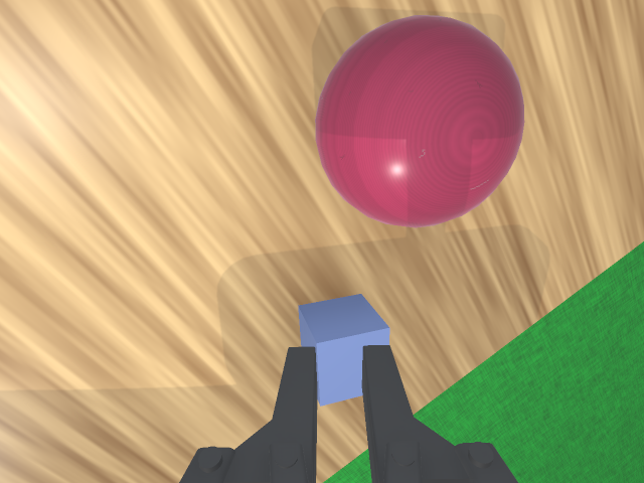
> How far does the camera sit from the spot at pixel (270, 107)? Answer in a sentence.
I'd estimate 15.1 centimeters.
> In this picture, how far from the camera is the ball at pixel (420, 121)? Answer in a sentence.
It's 10.2 centimeters away.
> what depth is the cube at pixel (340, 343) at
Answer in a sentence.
I'd say 15.8 centimeters.
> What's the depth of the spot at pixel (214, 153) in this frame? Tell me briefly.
Roughly 15.1 centimeters from the viewpoint.
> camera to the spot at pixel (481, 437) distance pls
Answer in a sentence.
It's about 133.9 centimeters away.
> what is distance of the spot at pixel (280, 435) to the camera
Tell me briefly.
8.6 centimeters from the camera.
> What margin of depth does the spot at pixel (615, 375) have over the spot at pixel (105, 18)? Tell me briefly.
Close to 131.4 centimeters.
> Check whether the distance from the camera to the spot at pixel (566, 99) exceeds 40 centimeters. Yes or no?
no
